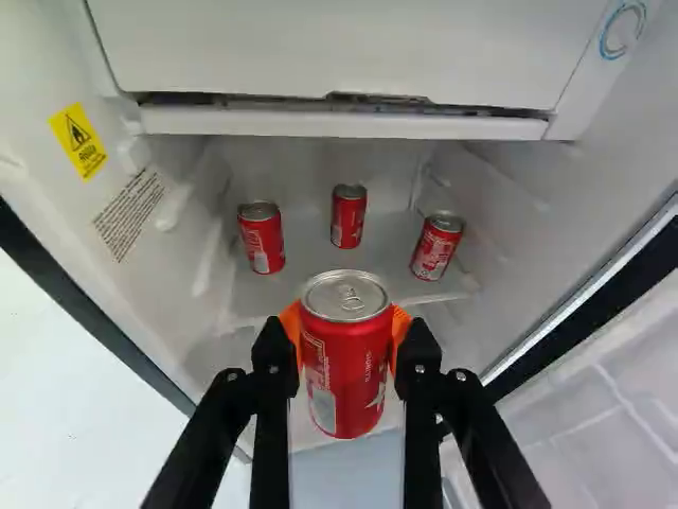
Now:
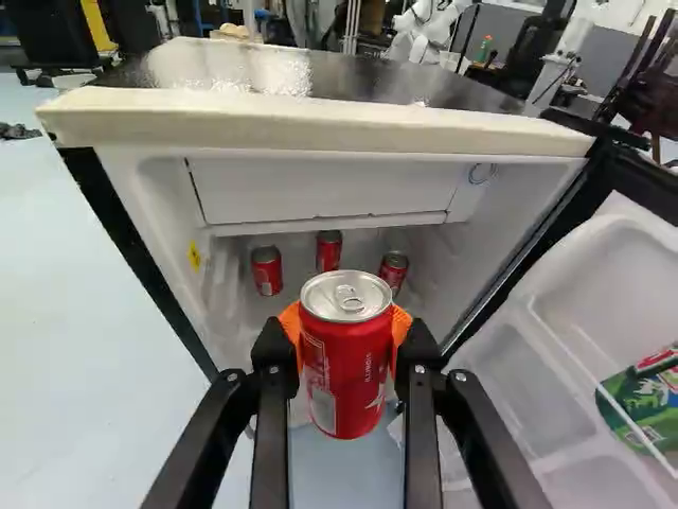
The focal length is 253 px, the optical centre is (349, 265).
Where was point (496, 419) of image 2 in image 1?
on the gripper
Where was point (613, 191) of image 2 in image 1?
out of view
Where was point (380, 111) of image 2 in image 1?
out of view
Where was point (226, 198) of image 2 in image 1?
[148, 24]
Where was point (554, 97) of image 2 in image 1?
hidden
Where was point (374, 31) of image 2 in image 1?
hidden
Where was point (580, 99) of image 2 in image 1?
hidden
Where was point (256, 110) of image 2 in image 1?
out of view
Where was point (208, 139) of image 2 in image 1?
out of view
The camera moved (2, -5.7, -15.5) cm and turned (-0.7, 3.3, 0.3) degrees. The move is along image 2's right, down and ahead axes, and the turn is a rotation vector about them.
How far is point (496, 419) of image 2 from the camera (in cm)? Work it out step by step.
In image 1: it moves with the camera, so can't triangulate
Estimated depth ≈ 10.2 cm
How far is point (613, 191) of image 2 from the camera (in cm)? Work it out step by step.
In image 1: out of view, so can't triangulate
Estimated depth ≈ 23.8 cm
